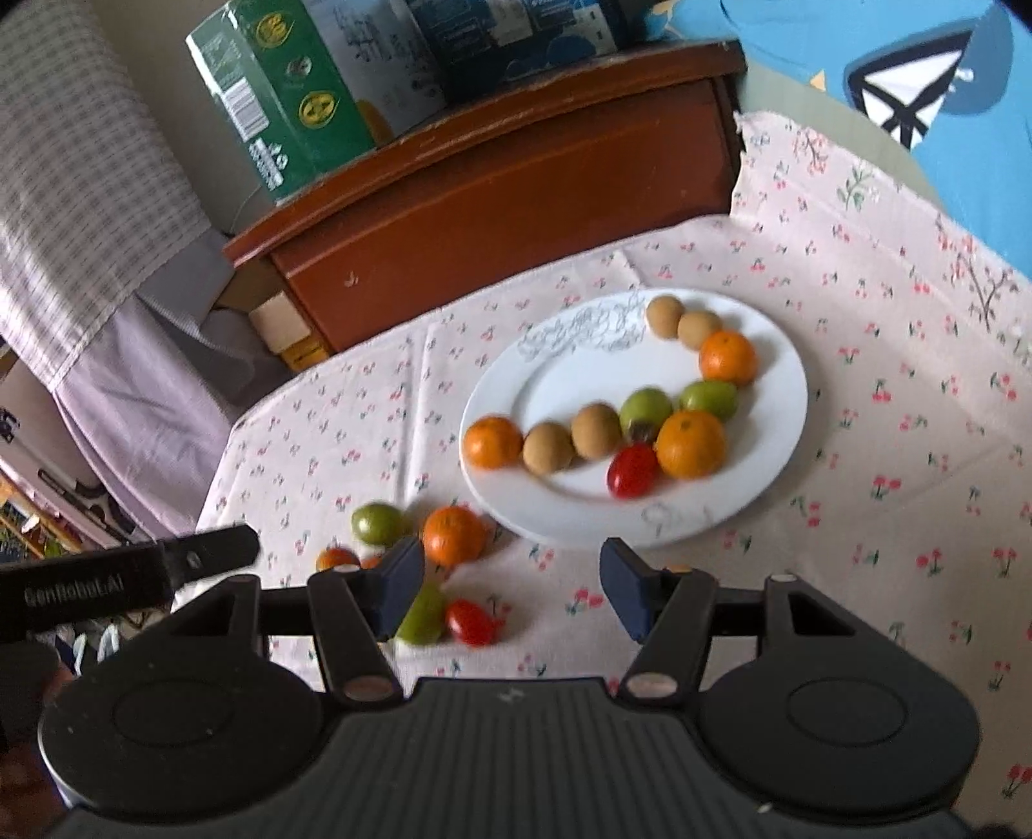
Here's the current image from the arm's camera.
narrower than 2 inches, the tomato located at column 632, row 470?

Yes

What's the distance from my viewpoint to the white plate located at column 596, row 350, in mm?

315 millimetres

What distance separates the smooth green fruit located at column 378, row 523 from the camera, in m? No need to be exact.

0.26 metres

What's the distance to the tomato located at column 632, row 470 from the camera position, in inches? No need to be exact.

9 inches

